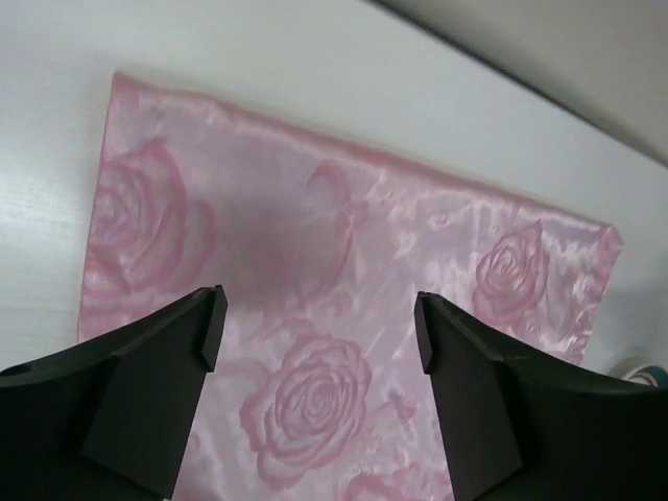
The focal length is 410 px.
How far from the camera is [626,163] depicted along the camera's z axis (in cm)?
49.0

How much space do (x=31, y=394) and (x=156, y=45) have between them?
248 mm

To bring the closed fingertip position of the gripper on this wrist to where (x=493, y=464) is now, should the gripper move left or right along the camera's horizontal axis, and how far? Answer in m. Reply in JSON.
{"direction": "right", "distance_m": 0.039}

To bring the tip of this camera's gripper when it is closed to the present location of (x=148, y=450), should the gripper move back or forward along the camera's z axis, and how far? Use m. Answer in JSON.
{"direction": "back", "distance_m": 0.050}

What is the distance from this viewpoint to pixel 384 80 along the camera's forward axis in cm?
32.4

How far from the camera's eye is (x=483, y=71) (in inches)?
14.48

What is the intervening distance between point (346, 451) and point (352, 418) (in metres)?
0.032

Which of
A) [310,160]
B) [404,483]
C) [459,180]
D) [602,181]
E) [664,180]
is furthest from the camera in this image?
[664,180]

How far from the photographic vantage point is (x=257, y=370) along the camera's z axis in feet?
1.031

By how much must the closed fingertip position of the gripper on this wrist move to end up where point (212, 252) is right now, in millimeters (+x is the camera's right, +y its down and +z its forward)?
(-78, -18, 132)

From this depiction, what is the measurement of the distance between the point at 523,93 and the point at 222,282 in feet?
1.090

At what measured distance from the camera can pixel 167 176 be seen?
26.0cm

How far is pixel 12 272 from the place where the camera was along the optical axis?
237 mm

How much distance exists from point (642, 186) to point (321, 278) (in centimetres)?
45.4

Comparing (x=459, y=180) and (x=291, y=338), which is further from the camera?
(x=459, y=180)

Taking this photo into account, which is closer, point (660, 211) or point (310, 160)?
point (310, 160)

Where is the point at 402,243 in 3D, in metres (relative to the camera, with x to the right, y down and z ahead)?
(0.059, -0.009, 0.355)

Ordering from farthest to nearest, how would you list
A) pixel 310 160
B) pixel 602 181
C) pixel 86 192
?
pixel 602 181, pixel 310 160, pixel 86 192

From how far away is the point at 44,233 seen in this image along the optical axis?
241mm

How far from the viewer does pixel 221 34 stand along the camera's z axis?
265mm

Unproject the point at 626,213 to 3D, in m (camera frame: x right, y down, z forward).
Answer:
(0.367, -0.051, 0.509)

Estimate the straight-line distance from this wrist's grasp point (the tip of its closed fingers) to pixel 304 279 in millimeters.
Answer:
171

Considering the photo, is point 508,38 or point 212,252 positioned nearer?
point 212,252

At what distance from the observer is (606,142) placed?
0.466 metres

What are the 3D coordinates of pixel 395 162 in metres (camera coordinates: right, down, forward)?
(0.050, -0.076, 0.340)

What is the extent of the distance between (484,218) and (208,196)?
0.261m

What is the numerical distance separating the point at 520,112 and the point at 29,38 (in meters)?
0.389
